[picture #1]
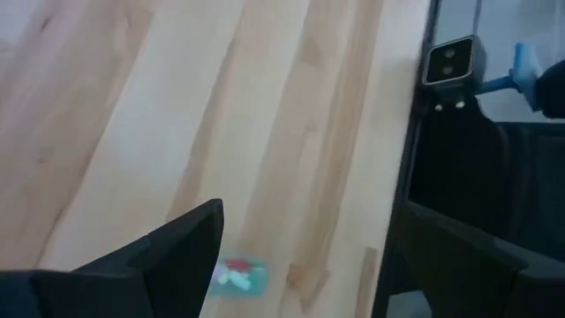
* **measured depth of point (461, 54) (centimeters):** 26
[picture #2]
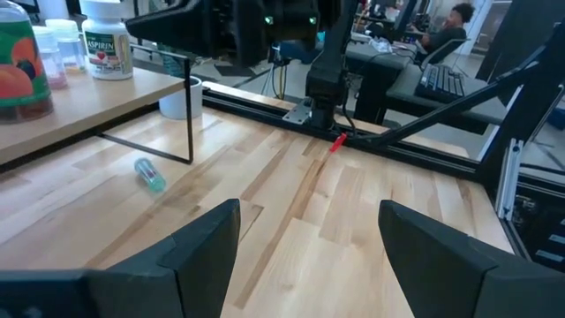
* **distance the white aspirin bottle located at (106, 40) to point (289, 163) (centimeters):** 33
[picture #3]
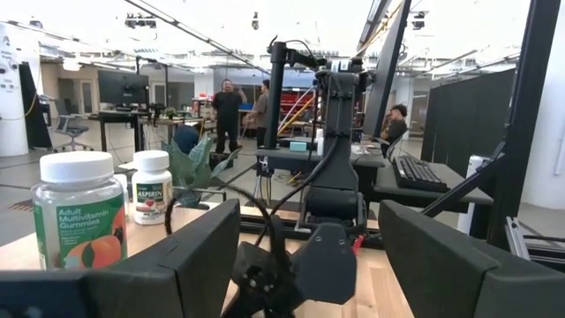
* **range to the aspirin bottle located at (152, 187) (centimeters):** 37
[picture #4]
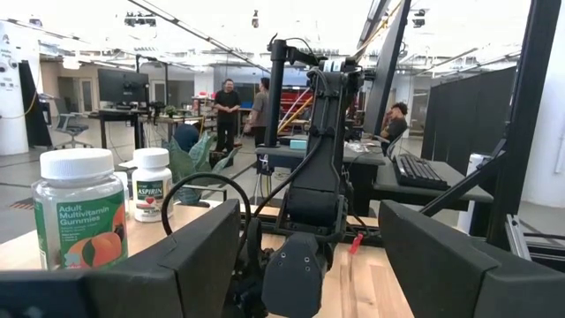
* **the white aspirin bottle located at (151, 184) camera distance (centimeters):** 37
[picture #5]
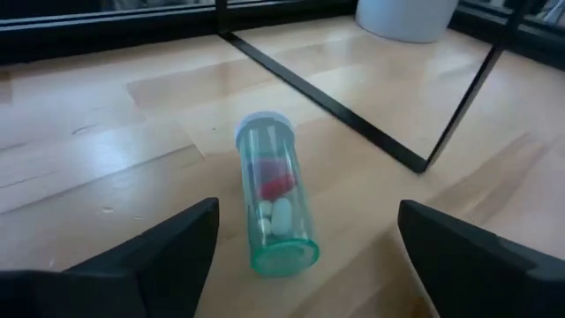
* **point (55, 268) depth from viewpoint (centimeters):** 9
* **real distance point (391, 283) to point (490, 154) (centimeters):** 10
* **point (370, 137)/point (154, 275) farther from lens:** point (370, 137)
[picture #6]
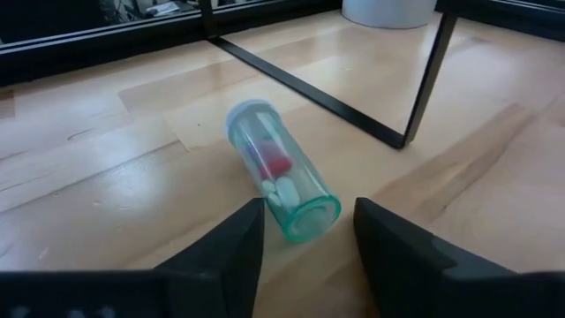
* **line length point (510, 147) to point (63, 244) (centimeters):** 18
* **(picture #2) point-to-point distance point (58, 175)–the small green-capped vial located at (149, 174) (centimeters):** 13
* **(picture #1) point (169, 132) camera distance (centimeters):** 16
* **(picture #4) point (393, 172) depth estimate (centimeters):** 106
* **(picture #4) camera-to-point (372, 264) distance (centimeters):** 57
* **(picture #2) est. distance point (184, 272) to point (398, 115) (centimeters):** 90
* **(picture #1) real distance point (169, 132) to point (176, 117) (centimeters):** 1
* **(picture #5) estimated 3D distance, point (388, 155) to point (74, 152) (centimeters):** 15
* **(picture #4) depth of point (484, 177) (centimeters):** 58
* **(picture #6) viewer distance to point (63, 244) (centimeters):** 9
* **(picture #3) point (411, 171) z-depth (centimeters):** 103
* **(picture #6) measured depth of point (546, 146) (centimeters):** 13
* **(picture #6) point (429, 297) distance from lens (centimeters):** 6
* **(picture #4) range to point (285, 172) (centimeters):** 109
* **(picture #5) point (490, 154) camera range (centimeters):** 14
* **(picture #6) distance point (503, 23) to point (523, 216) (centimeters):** 28
